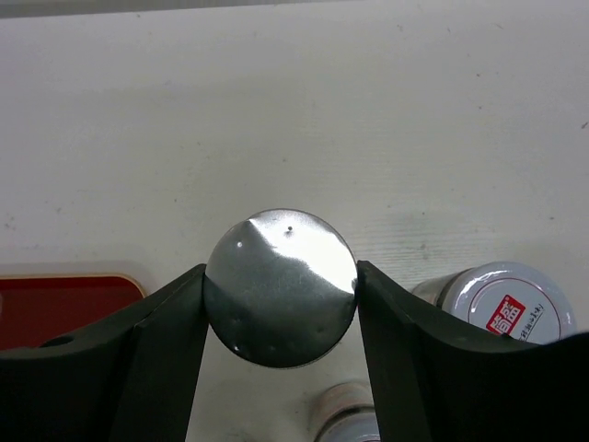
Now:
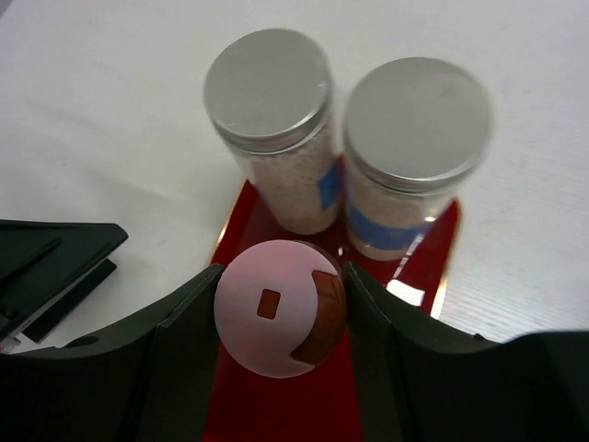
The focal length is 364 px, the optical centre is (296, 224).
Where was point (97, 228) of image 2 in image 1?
moved
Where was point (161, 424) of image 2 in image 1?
on the gripper
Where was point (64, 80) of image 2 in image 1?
out of view
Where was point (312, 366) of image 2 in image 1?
moved
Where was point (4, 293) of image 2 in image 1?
moved
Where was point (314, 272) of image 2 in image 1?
moved
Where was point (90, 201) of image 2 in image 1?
out of view
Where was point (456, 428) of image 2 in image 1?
on the gripper
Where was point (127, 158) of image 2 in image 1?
out of view
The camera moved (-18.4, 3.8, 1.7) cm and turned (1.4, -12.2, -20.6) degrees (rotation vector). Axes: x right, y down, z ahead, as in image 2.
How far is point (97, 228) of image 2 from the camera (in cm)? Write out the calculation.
Match in image 1: it moved, so can't triangulate
Depth by eye ~ 21.9 cm
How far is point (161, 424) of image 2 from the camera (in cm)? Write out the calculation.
Match in image 1: it moves with the camera, so can't triangulate
Depth by eye ~ 7.7 cm
